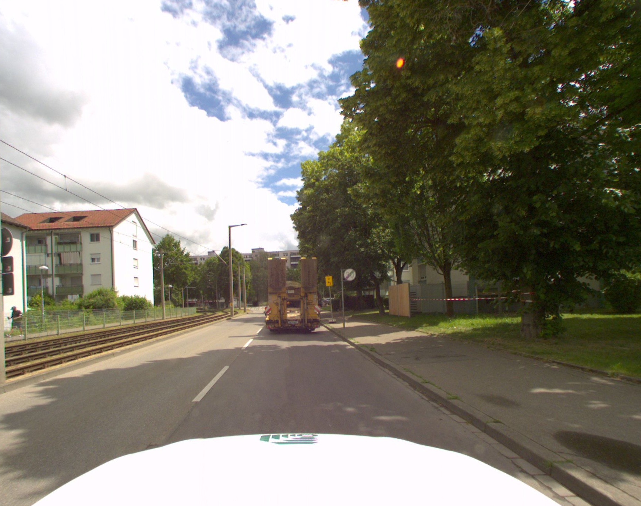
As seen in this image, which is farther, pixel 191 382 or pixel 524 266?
pixel 524 266

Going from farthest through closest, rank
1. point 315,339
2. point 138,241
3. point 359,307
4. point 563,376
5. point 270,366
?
point 138,241 → point 359,307 → point 315,339 → point 270,366 → point 563,376

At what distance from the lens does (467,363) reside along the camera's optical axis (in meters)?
7.55

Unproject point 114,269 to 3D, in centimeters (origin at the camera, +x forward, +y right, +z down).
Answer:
(4383, -2685, 205)

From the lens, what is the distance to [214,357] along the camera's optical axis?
9324 millimetres

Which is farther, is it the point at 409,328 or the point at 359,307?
the point at 359,307

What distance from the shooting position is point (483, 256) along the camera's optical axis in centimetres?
890

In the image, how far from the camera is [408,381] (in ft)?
21.5

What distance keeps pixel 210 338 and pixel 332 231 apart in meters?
12.7

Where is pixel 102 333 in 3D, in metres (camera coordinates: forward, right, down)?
(20.27, -13.48, 4.86)

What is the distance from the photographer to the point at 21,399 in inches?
200

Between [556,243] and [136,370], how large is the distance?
10.0 meters

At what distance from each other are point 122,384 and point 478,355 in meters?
7.67

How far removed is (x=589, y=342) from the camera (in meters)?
9.61

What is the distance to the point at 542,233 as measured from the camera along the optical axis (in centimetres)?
947

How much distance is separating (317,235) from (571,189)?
2472 cm

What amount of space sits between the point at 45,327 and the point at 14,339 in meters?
2.21

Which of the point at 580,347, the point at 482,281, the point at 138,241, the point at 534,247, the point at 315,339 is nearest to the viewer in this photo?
the point at 580,347

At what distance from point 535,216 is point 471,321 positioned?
7.99 m

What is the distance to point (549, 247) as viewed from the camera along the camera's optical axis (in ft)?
29.1

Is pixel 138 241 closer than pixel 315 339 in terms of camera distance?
No

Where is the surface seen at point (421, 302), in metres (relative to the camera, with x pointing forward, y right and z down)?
(21.22, 5.73, 2.89)

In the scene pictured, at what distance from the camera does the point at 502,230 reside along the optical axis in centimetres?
824
